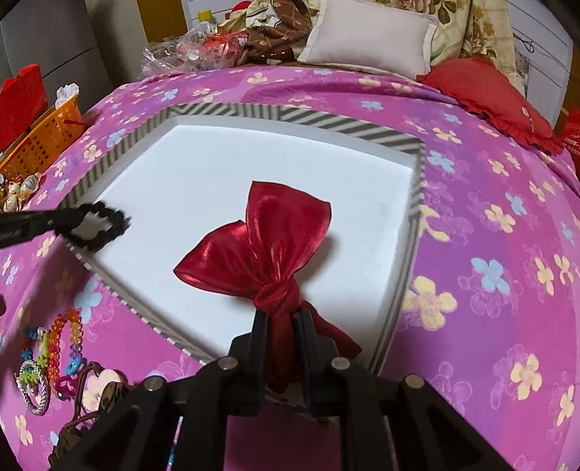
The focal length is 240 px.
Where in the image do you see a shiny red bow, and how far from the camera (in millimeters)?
(266, 240), 116 millimeters

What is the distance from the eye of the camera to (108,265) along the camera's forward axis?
16.6 centimetres

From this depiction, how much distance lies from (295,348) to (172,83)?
2.452 feet

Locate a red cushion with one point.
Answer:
(484, 91)

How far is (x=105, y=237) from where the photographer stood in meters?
0.177

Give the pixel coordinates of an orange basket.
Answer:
(44, 138)

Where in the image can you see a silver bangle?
(35, 383)

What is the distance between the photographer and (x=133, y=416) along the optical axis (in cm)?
4.5

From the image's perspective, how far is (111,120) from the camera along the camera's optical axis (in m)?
0.429

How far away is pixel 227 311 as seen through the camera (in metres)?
0.140

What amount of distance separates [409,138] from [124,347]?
0.942 feet

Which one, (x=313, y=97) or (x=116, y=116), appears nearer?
(x=313, y=97)

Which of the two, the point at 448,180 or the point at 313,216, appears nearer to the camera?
the point at 313,216

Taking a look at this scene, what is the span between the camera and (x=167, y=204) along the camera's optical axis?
20.4 cm

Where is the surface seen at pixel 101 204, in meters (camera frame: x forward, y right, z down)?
(0.186, -0.186, -0.035)

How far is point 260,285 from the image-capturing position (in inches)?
4.51

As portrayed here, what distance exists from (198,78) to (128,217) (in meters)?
0.523

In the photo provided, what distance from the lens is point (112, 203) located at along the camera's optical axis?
8.50 inches

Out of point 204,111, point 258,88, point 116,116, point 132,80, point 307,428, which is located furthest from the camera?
point 132,80

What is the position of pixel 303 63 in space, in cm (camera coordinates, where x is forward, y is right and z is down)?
(64.3, 4.9, -56.2)

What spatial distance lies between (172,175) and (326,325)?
0.214m
